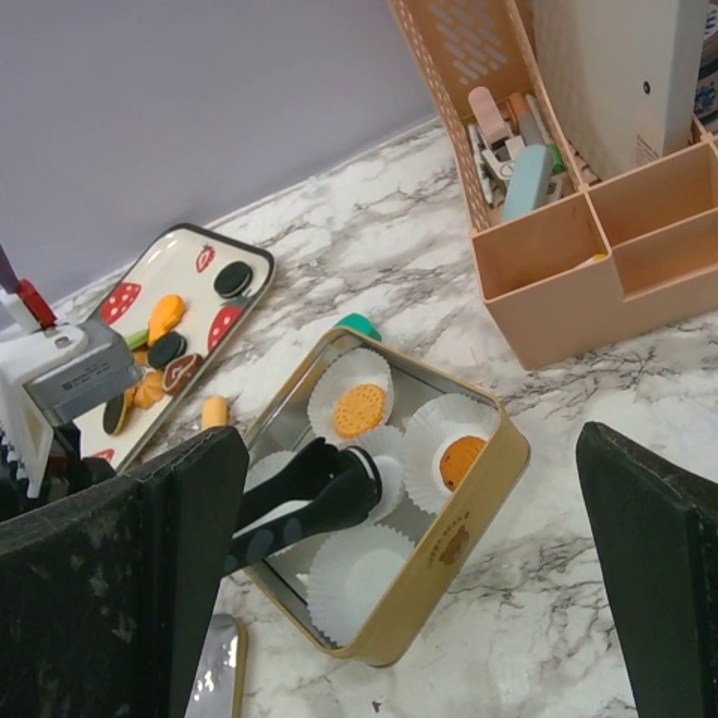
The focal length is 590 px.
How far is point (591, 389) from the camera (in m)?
0.409
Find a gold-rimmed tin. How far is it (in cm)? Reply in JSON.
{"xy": [461, 554], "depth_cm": 37.5}
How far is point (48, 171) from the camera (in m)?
0.687
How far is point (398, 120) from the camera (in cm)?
67.8
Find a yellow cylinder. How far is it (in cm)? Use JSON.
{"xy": [216, 409], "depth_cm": 54.0}
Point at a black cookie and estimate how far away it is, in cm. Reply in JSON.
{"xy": [365, 479], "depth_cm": 37.8}
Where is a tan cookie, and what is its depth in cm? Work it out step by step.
Location: (359, 409)
Opposite edges: (333, 424), (387, 395)
Size in the image = √((387 - 333)² + (424 - 395)²) = 61 px
True size ≈ 5.1 cm
Distance = focal length · true size / size in the image = 590 · 5.1 / 61 = 49.3 cm
